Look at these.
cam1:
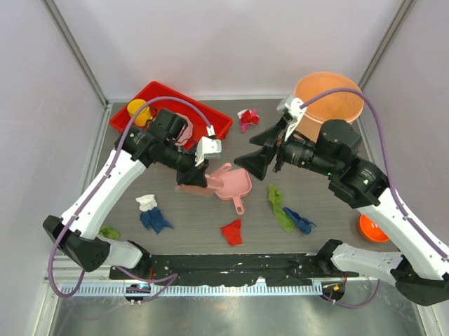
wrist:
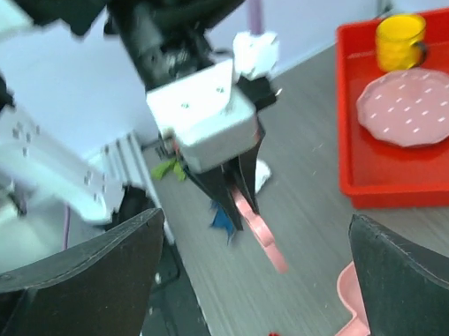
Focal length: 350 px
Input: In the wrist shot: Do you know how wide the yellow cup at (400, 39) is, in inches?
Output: 3.5 inches.
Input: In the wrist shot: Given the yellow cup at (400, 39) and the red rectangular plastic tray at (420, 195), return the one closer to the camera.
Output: The red rectangular plastic tray.
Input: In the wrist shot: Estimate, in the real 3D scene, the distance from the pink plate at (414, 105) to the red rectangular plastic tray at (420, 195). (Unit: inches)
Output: 8.7 inches.
